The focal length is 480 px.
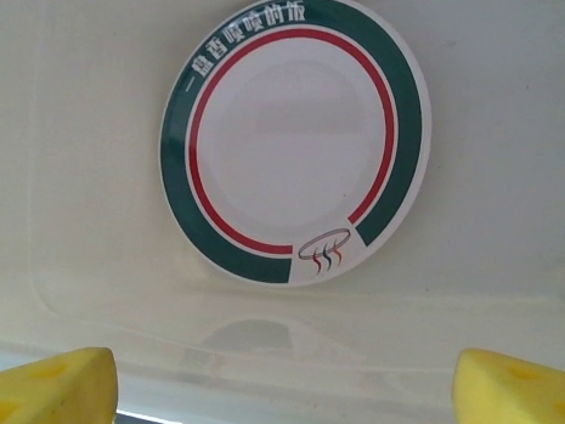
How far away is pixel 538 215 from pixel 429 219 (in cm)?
5.8

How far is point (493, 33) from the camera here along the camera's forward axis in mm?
270

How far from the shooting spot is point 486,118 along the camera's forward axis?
27.0 cm

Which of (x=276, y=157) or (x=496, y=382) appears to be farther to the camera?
(x=276, y=157)

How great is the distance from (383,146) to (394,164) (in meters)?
0.014

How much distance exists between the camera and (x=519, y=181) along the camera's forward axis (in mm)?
261

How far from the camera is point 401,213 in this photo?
0.256 meters

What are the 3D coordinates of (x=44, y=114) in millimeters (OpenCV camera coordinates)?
(-131, -54, 259)

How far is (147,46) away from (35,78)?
3.38 inches

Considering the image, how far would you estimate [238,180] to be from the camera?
1.043 ft

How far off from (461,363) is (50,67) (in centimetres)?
26.1

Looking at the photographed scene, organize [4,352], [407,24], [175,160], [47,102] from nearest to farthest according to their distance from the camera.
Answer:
[4,352], [47,102], [407,24], [175,160]

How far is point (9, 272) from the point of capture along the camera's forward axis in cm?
23.4

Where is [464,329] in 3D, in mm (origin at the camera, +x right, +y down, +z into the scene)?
(103, 66, 270)

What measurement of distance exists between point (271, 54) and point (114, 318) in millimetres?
189

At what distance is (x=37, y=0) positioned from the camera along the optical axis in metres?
0.251

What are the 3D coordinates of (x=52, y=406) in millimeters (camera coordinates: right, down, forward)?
(-34, 29, 71)

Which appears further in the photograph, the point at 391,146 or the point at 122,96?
the point at 122,96

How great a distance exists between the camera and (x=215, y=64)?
321mm

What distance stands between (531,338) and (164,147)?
0.255 meters

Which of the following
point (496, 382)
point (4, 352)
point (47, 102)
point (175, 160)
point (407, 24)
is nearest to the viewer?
point (496, 382)

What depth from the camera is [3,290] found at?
0.227 m

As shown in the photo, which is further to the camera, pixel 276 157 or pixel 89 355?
pixel 276 157
